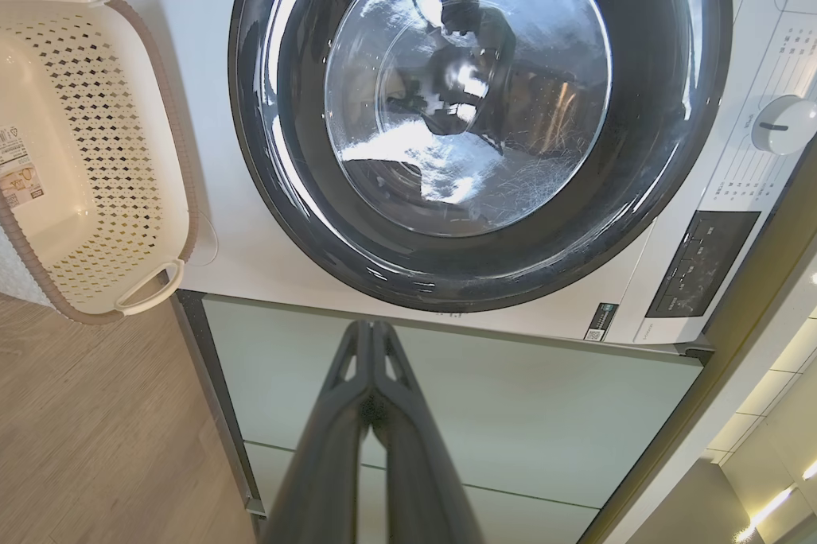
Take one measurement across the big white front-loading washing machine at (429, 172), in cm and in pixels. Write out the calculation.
Physical size ≈ 69.7 cm
Edges: (202, 172), (792, 172)
Size in the image = 792 - 202 = 590 px
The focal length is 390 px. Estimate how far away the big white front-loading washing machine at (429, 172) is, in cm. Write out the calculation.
Distance = focal length × physical size / size in the image = 390 × 69.7 / 590 = 46.1 cm
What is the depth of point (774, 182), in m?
0.413
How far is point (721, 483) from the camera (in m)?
1.307
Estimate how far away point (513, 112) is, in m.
0.425
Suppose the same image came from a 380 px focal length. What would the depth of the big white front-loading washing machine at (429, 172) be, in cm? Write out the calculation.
Distance = focal length × physical size / size in the image = 380 × 69.7 / 590 = 44.9 cm
